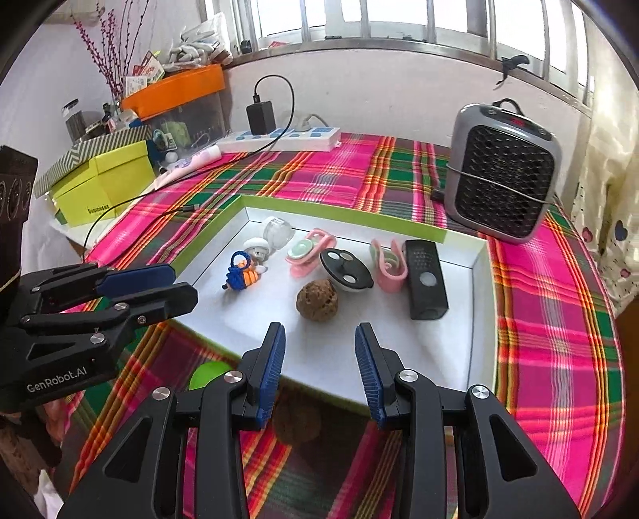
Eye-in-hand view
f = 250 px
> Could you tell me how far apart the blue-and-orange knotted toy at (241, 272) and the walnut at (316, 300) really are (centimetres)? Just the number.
7.2
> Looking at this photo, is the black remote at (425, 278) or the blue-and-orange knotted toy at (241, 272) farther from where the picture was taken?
blue-and-orange knotted toy
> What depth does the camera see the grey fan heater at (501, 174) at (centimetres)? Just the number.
16.5
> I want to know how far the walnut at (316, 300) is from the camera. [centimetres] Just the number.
15.8
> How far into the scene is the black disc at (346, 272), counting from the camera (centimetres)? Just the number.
17.8
